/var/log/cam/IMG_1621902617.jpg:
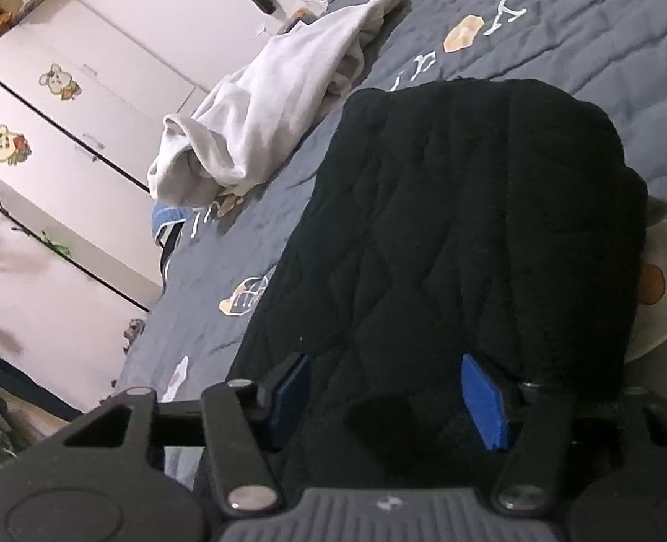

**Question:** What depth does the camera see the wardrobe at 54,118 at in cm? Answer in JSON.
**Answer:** {"result_cm": 189.2}

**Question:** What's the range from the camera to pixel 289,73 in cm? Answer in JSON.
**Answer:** {"result_cm": 63.3}

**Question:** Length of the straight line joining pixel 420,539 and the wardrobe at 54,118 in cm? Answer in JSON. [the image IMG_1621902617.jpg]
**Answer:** {"result_cm": 244.3}

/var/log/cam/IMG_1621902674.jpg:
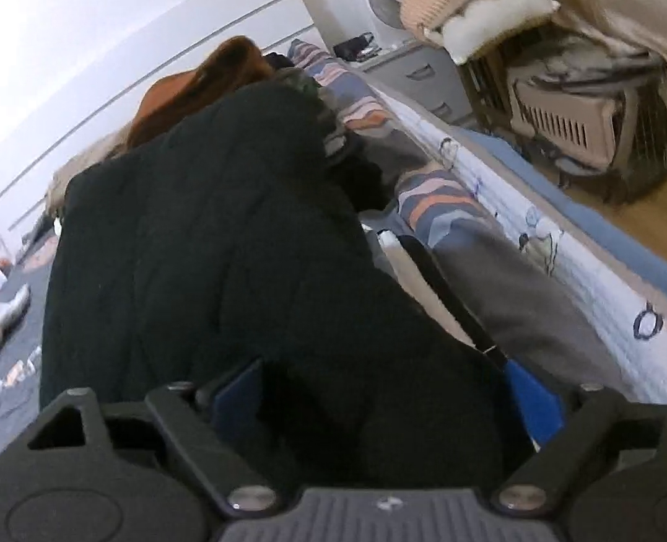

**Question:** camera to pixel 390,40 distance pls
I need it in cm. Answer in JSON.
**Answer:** {"result_cm": 148.7}

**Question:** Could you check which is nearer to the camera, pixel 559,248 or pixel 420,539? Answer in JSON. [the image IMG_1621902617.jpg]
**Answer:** {"result": "pixel 420,539"}

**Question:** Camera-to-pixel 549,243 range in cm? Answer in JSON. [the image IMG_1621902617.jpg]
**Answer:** {"result_cm": 12.3}

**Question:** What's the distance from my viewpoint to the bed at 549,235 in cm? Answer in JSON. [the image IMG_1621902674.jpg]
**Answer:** {"result_cm": 31.4}

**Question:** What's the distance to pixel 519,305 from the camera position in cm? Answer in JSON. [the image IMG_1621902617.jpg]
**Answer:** {"result_cm": 12.8}

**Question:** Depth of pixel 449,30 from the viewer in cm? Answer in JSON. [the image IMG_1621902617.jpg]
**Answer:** {"result_cm": 46.8}

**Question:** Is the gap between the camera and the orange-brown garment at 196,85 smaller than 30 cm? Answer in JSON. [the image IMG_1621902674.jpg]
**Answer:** {"result": false}

